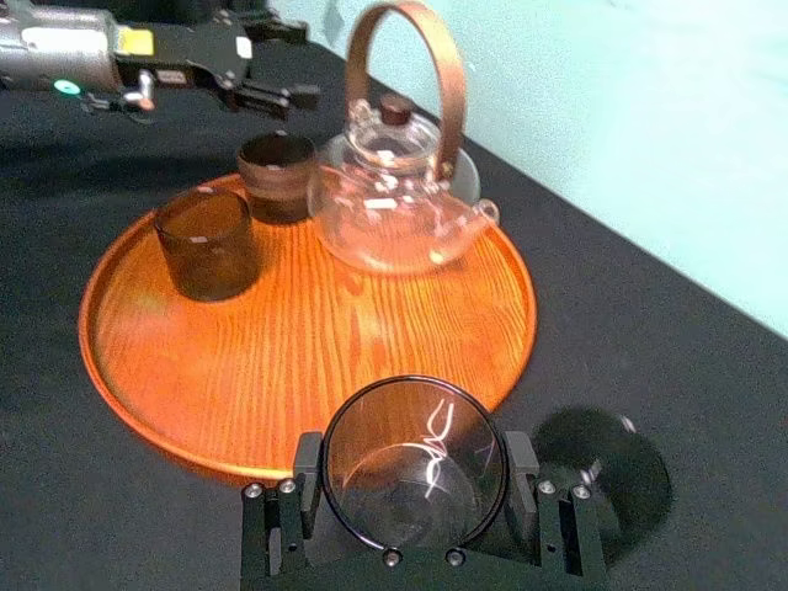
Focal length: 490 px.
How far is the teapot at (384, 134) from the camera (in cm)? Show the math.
Actual size ≈ 18.7 cm
Edge pixels: (357, 22), (418, 272)
Size in pixels = √((418 - 357)² + (272 - 22)²) = 257 px
Distance = focal length · actual size / size in pixels = 490 · 18.7 / 257 = 35.7 cm
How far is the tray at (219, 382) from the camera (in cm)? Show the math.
Actual size ≈ 29.1 cm
Edge pixels: (80, 342), (524, 363)
Size in pixels = √((524 - 80)² + (363 - 342)²) = 444 px
Distance = focal length · actual size / size in pixels = 490 · 29.1 / 444 = 32.1 cm
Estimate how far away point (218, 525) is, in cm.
25.0
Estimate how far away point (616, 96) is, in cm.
42.6
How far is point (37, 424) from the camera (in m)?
0.286
